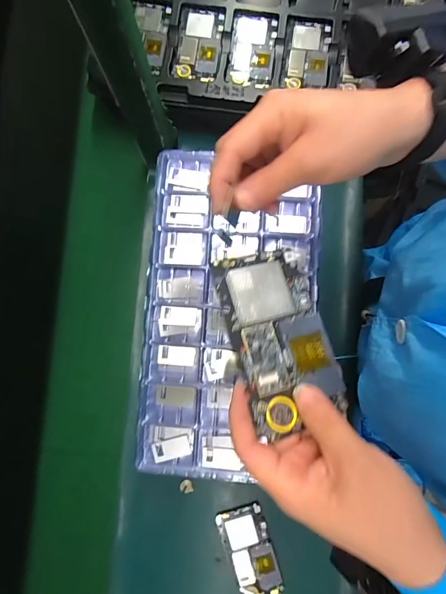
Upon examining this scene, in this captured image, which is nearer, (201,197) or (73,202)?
(201,197)

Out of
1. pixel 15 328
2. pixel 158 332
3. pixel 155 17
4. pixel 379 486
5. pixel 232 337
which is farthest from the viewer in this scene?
pixel 15 328

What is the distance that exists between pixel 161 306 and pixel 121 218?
32.0 cm

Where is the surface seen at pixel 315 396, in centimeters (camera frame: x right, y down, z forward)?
(5.8, 6.3, 21.7)

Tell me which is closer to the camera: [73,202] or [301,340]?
[301,340]

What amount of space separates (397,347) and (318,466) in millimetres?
132

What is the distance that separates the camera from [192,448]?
0.400 m

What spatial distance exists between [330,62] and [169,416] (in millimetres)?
565

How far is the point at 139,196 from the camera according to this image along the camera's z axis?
2.134 ft

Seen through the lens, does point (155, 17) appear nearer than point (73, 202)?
Yes

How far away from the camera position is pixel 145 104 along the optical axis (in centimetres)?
42.3

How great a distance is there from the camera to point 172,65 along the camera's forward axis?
1.754ft

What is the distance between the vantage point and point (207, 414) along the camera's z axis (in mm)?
406

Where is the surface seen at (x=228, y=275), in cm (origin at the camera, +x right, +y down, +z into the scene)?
(0.4, -1.5, 24.5)

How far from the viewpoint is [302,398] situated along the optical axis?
0.712 feet

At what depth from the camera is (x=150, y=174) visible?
0.565 m

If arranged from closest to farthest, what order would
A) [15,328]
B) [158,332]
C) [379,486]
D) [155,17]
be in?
1. [379,486]
2. [158,332]
3. [155,17]
4. [15,328]

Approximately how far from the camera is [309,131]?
198 millimetres

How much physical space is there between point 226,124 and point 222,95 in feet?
0.190

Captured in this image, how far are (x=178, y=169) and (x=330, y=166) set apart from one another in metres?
0.279

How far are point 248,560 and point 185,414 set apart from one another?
27.3cm

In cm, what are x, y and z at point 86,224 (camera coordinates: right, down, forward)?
(-26.4, -13.9, 66.6)

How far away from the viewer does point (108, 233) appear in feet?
2.227
